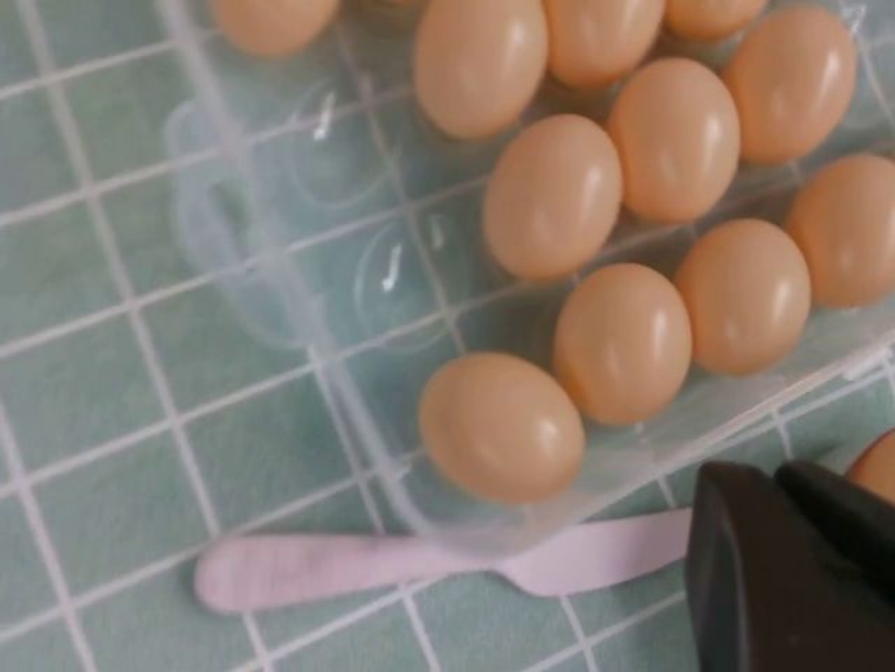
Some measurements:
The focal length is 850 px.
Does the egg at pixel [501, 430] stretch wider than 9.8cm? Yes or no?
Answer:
no
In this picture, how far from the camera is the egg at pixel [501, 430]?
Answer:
24.2cm
